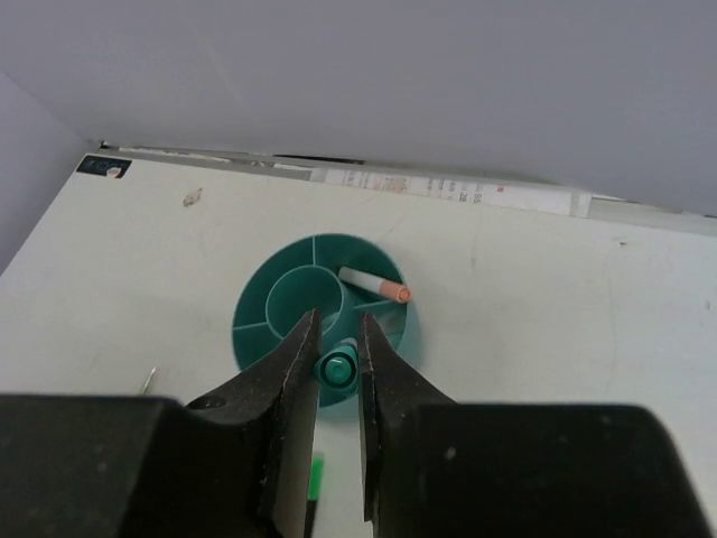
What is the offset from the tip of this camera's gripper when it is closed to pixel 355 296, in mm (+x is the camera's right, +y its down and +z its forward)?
(4, 0, 201)

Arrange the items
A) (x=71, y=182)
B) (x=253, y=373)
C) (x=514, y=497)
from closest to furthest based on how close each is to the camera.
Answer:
(x=514, y=497) < (x=253, y=373) < (x=71, y=182)

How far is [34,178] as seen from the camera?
0.69 meters

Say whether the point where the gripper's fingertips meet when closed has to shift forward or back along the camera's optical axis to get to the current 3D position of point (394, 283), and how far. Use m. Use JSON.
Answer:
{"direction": "forward", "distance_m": 0.187}

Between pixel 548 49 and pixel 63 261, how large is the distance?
2.106 ft

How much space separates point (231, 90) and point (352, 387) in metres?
0.49

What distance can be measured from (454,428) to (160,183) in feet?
2.21

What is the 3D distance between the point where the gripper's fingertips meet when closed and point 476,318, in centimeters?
28.1

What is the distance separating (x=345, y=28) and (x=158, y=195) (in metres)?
0.37

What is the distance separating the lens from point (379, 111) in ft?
1.53

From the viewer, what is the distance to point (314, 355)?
4.62 inches

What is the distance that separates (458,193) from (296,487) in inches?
17.11

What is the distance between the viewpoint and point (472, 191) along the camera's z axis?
482 millimetres

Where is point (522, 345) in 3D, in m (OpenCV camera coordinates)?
(0.143, 0.061, 0.382)

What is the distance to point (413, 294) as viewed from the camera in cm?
43.4

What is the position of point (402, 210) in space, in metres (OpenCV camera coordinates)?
(0.048, -0.072, 0.484)

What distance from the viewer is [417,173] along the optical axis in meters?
0.52

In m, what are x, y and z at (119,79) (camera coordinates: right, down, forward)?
(-0.311, -0.255, 0.563)

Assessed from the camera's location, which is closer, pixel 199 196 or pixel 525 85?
pixel 525 85

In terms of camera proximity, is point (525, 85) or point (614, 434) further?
point (525, 85)

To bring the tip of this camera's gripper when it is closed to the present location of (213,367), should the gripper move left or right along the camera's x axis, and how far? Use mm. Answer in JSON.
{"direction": "left", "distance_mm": 147}

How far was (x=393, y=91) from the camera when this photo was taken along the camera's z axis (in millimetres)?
431

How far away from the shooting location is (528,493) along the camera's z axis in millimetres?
30

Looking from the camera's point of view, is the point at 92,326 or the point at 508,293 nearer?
the point at 508,293

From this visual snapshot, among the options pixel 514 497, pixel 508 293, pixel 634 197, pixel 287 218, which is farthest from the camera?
pixel 287 218

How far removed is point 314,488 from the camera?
0.37 meters

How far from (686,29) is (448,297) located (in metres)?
0.26
